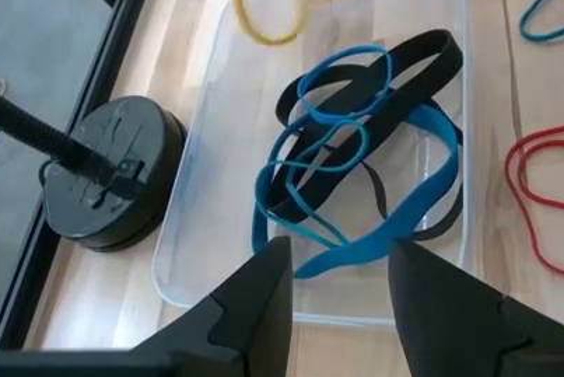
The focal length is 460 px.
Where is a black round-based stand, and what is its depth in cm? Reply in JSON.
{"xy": [102, 213], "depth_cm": 32.4}
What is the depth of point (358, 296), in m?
0.242
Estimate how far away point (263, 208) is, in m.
0.261
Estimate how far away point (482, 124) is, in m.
0.253
